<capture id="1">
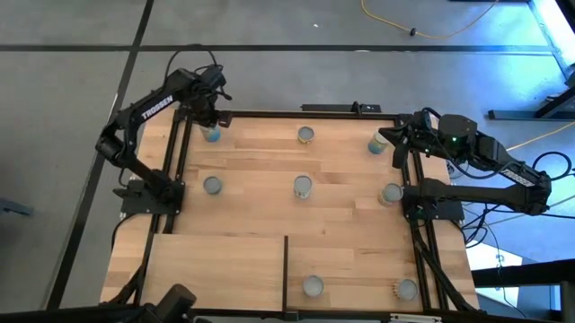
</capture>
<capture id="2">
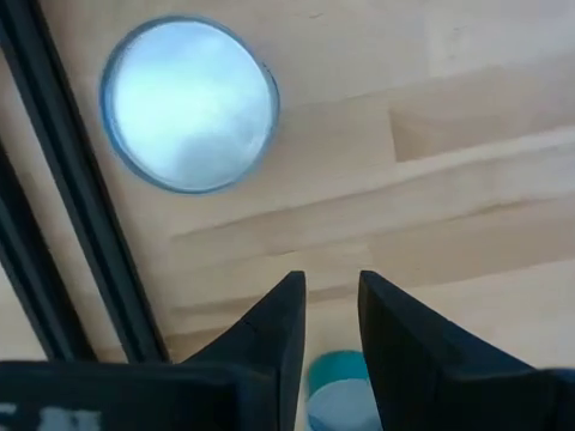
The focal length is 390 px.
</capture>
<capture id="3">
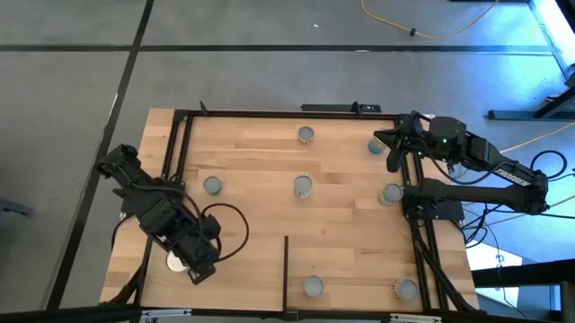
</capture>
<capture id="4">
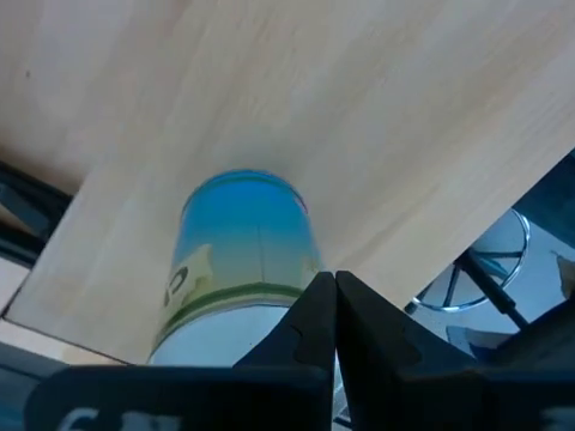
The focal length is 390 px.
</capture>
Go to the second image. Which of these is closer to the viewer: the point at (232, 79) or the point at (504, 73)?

the point at (232, 79)

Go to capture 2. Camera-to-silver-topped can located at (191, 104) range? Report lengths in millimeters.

roughly 151 mm

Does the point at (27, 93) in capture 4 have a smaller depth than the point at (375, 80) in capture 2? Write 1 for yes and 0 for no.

0

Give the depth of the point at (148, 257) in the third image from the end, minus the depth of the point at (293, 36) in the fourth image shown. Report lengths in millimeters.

112 mm

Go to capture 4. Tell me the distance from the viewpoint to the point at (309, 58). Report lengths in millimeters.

roughly 167 mm

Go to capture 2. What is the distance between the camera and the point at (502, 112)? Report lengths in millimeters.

roughly 245 mm

